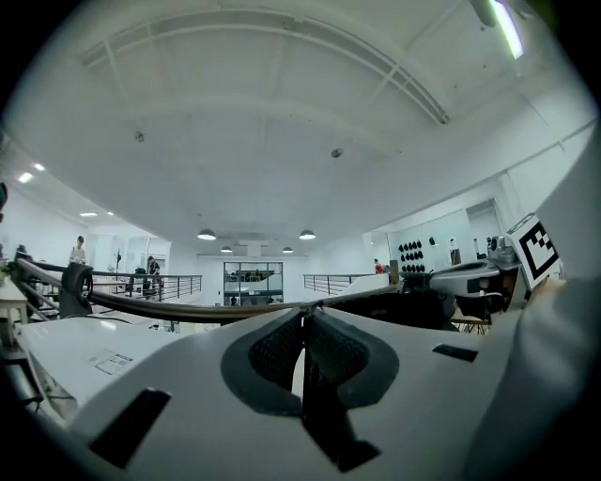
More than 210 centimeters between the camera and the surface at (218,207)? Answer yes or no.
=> yes
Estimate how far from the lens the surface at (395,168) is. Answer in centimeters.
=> 258.8 centimeters
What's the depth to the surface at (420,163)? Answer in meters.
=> 2.103 meters
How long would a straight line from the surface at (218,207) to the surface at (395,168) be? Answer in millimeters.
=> 4770 millimeters
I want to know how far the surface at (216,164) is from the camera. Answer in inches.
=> 98.0 inches
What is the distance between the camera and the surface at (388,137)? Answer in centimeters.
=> 216.7 centimeters
